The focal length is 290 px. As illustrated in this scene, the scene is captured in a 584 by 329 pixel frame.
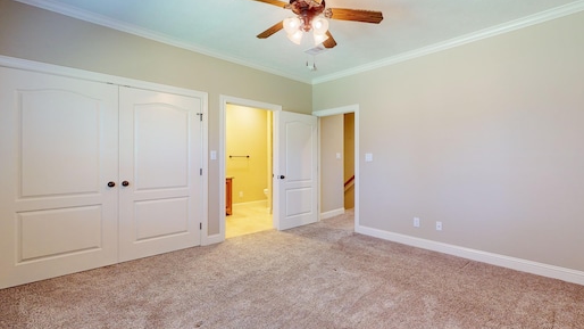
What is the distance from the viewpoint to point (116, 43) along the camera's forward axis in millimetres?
3364

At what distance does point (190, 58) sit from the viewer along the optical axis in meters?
3.90

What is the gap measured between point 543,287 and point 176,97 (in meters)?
4.46

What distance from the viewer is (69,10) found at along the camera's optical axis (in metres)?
3.04

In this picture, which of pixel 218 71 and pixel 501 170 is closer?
pixel 501 170

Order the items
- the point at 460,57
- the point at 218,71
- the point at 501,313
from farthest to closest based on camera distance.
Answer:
the point at 218,71 → the point at 460,57 → the point at 501,313

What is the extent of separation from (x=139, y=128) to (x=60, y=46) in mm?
1035

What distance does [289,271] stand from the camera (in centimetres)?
315

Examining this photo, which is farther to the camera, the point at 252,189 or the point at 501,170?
the point at 252,189

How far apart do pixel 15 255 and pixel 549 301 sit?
4.75 meters

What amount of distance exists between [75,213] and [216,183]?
152 centimetres

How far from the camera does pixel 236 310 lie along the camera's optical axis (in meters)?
2.42

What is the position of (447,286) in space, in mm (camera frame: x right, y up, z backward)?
(1475, -1144, -2656)

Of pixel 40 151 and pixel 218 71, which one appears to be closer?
pixel 40 151

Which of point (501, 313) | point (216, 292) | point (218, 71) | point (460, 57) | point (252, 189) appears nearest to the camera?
point (501, 313)

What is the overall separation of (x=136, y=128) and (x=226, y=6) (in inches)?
69.3

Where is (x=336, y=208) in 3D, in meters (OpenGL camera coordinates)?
(0.96, -0.91, -5.97)

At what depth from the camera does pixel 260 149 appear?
7.62 meters

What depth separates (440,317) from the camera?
216 cm

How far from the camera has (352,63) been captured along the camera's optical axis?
4304 millimetres

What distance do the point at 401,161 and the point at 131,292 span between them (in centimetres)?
344

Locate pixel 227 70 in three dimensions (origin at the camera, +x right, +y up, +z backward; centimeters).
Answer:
(-90, 137, -424)

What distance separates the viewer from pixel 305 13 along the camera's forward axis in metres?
2.30
